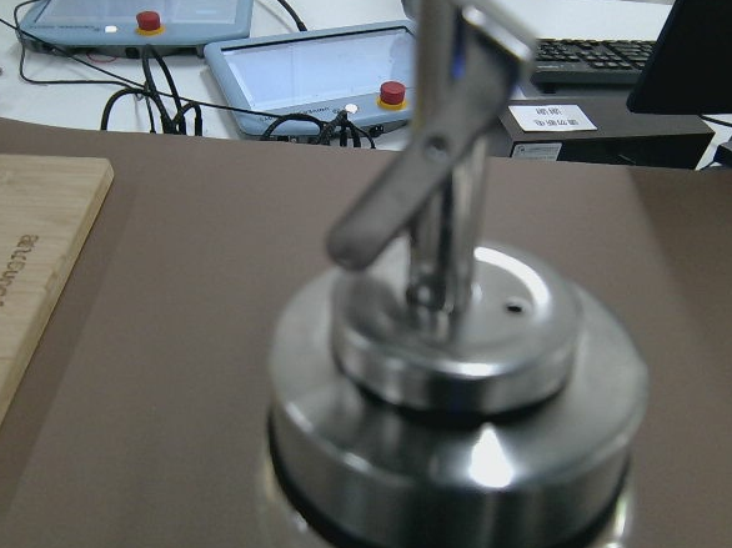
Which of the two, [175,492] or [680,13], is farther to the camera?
[680,13]

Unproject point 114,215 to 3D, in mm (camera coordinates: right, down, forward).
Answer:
(-170, -40, 391)

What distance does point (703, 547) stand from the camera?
0.263 meters

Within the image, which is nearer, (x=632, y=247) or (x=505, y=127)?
(x=632, y=247)

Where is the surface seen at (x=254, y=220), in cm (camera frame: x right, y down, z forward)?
(-7.7, -3.7, 39.8)

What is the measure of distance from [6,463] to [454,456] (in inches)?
9.39

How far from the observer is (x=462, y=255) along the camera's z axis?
0.443 ft

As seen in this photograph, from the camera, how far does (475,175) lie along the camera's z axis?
0.412 feet

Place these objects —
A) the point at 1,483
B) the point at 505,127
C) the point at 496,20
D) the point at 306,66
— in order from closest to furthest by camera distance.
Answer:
the point at 496,20 < the point at 1,483 < the point at 505,127 < the point at 306,66

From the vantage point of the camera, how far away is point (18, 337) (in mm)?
296

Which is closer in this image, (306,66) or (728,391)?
(728,391)

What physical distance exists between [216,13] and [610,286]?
67.5 cm

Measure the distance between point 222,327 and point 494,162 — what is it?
260 mm

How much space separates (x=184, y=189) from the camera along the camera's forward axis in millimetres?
416

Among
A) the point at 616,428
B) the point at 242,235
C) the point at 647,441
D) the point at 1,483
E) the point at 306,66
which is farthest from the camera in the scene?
the point at 306,66

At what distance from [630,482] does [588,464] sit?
0.607 feet

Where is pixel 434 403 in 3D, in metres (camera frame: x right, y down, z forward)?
(0.015, 0.029, 0.128)

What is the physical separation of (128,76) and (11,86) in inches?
5.23

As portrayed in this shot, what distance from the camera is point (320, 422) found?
133 millimetres

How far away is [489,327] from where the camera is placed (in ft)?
0.445

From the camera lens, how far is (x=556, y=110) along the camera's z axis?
0.608 metres

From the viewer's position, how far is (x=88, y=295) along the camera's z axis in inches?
13.43

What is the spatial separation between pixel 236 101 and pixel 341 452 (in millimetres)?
585
